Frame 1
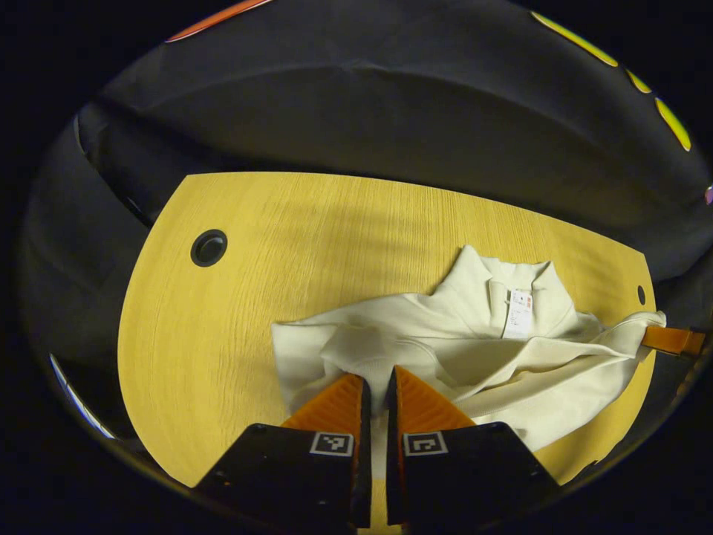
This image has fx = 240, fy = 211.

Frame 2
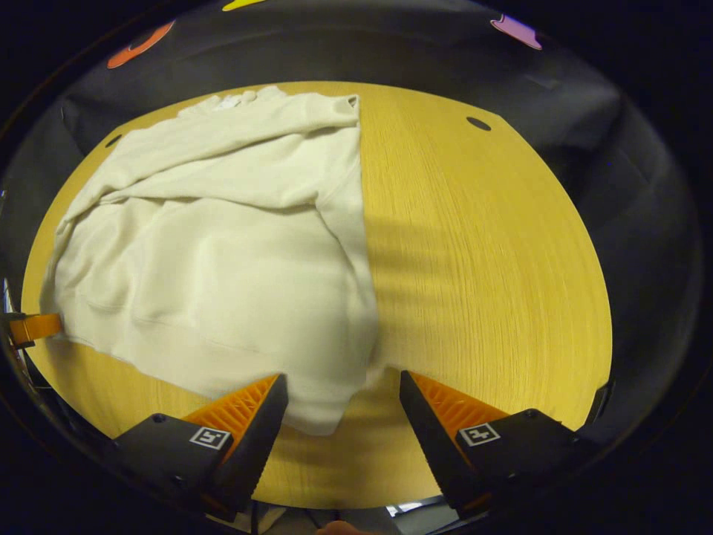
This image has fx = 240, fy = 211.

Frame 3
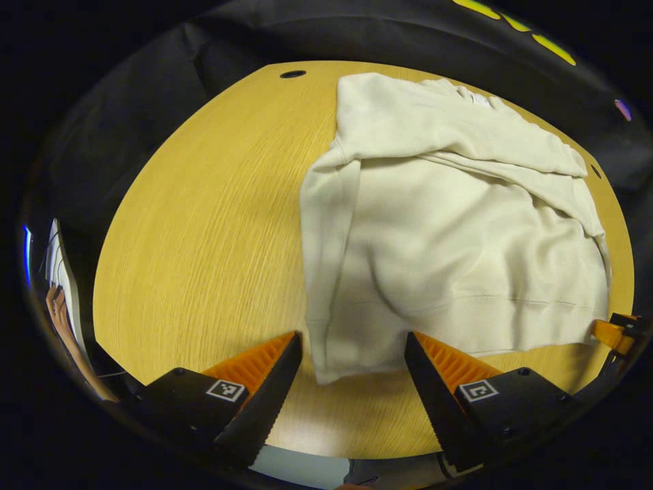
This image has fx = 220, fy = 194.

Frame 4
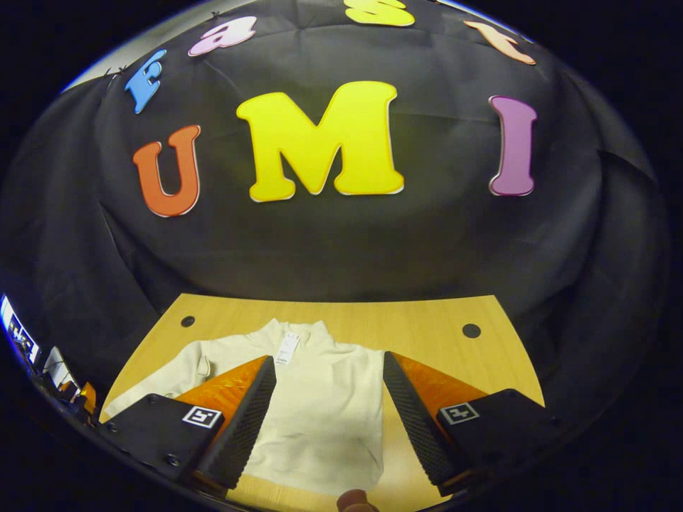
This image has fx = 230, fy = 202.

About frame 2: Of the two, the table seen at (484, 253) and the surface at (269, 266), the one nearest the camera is the surface at (269, 266).
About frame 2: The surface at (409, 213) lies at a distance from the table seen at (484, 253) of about 3 in.
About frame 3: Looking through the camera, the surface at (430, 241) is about 6 in away.
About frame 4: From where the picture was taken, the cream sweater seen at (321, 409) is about 14 in away.
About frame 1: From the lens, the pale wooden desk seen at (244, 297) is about 10 in away.
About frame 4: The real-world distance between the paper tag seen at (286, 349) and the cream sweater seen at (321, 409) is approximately 8 in.
